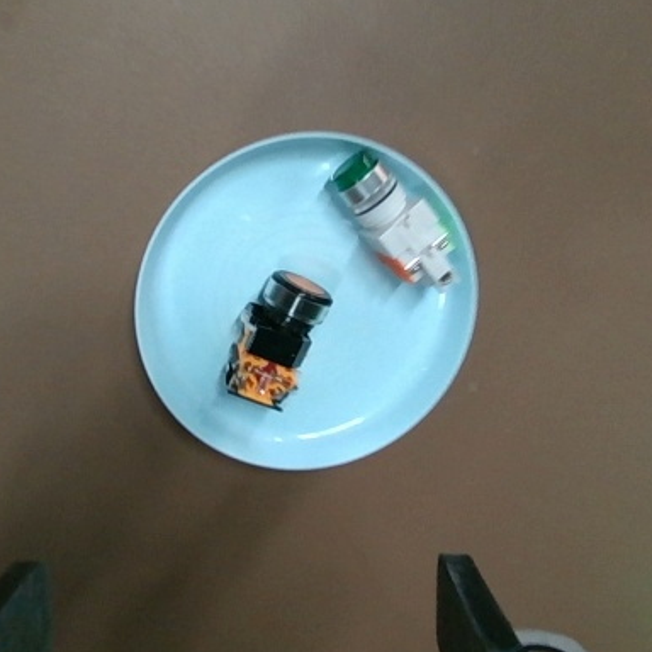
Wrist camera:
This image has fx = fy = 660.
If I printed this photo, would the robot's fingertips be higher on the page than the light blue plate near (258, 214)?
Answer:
No.
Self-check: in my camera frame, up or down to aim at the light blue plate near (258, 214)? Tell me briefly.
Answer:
Nudge it up.
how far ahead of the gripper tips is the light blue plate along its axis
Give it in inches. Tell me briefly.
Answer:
7.5in ahead.
